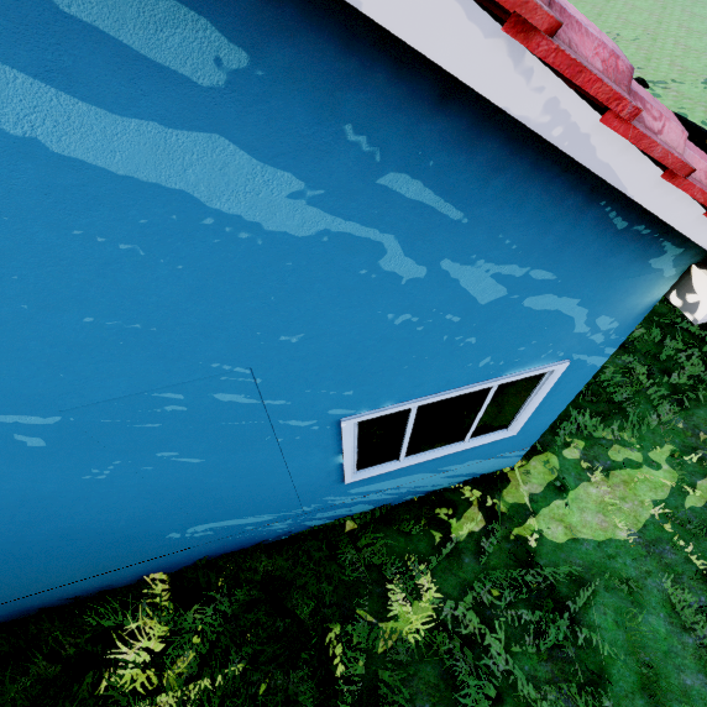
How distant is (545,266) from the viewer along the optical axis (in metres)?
2.29

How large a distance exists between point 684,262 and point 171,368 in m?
3.31

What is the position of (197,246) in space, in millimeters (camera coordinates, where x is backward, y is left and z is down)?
(-1560, 613, -417)

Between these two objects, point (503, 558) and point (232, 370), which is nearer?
point (232, 370)

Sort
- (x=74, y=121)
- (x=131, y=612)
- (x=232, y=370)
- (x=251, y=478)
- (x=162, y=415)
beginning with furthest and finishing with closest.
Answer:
(x=131, y=612)
(x=251, y=478)
(x=162, y=415)
(x=232, y=370)
(x=74, y=121)

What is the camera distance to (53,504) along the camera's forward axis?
279 cm

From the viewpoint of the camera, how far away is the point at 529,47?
1.06 meters

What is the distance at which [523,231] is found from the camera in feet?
6.63

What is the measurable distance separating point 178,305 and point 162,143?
2.27 feet

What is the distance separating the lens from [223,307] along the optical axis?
1834mm

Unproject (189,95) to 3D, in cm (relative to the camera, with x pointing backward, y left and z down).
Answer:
(-118, 48, -76)

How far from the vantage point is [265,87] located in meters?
1.22

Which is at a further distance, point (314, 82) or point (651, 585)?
point (651, 585)

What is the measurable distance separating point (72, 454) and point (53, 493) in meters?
0.57

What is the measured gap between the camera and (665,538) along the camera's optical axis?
5166 millimetres

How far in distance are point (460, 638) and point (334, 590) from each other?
1.58m

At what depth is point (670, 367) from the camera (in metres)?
6.81

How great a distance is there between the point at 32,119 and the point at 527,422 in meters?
4.48

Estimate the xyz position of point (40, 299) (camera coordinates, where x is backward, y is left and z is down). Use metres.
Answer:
(-1.54, 1.22, -0.21)

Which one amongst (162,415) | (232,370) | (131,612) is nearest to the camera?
(232,370)

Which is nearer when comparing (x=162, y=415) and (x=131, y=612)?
(x=162, y=415)

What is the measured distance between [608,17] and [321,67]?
84.0 feet

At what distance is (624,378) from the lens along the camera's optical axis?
6.36 meters
